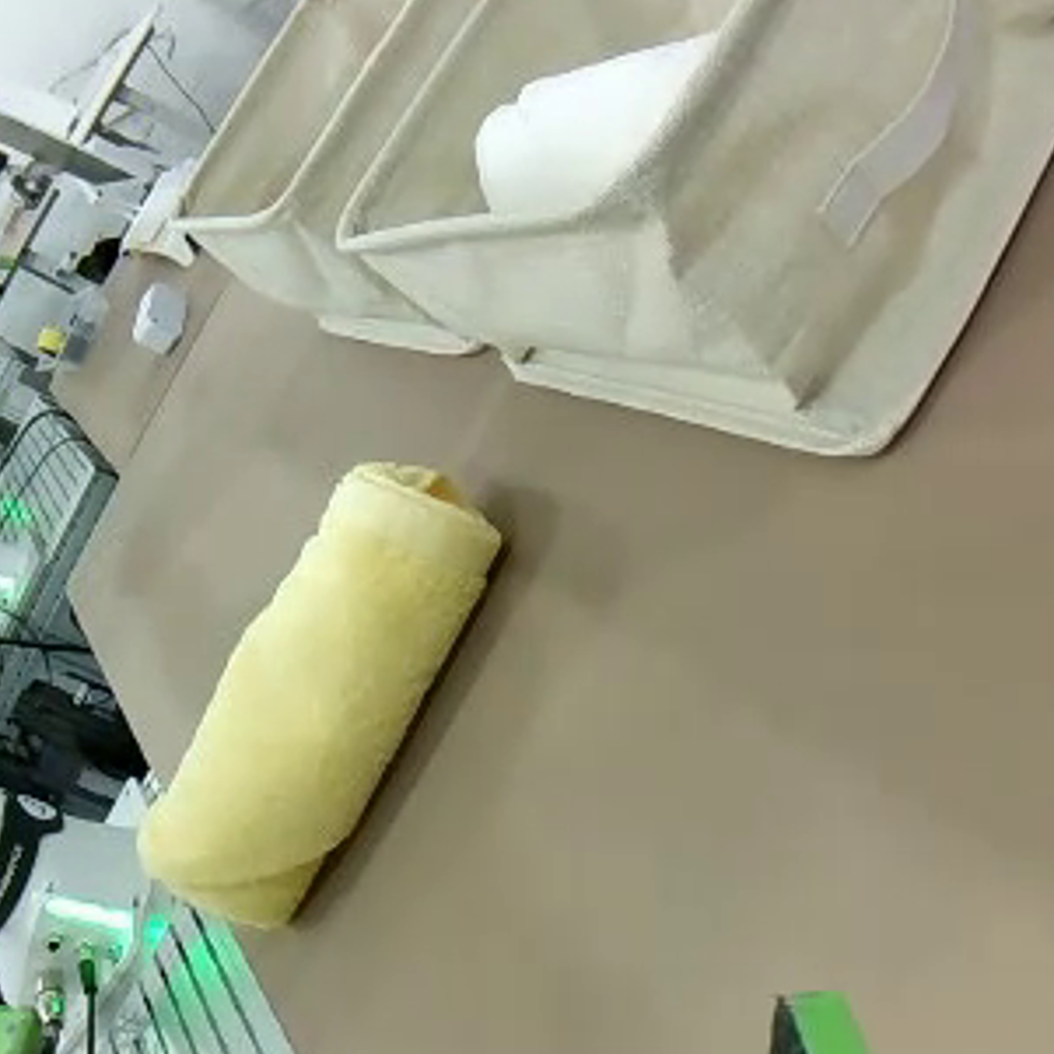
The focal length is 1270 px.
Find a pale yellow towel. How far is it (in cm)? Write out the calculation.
Pixel: (309, 695)
Endpoints: (236, 644), (404, 738)
Size in pixels = √((404 - 236)² + (738 - 644)²) = 193 px
Actual size ≈ 8.6 cm
Depth = focal length × actual size / size in pixels = 1270 × 8.6 / 193 = 56.6 cm
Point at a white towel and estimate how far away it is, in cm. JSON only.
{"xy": [590, 127], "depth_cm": 48.1}
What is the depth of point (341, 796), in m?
0.555
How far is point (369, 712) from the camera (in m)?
0.545
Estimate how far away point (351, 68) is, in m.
0.807
